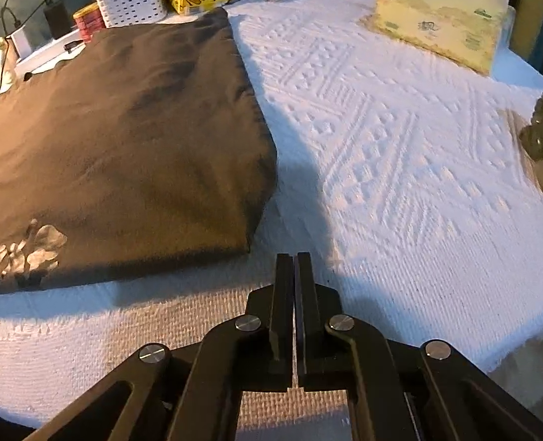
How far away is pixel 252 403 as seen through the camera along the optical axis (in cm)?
10.6

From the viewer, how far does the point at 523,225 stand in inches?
4.82

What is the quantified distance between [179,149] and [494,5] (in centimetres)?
27.5

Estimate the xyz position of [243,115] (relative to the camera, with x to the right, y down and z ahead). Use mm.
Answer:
(-19, -67, 190)

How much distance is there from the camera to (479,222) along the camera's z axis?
0.130 meters

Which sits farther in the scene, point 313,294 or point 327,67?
point 327,67

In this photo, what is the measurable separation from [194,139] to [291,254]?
0.301ft

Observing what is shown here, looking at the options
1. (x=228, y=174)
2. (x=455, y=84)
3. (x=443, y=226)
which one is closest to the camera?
(x=443, y=226)

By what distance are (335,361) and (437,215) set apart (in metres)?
0.098

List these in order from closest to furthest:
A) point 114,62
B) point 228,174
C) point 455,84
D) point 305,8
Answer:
point 228,174 → point 455,84 → point 114,62 → point 305,8

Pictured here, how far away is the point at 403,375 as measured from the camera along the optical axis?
68 mm

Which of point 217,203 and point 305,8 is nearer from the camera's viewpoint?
point 217,203

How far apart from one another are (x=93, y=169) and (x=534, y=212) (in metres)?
0.261

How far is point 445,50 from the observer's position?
20.5 cm

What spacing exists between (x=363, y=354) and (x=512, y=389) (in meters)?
0.087

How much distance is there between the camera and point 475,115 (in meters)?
0.170

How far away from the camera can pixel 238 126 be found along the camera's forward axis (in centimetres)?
18.3

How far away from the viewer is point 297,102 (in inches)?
7.90

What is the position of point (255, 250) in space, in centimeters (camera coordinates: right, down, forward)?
(-0.7, 1.4, 14.5)

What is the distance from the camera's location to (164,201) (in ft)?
0.498

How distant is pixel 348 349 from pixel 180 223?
10.0 centimetres

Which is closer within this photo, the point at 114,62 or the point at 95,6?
the point at 114,62

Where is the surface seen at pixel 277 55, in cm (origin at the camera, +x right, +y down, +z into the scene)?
(0.4, -14.5, 24.6)
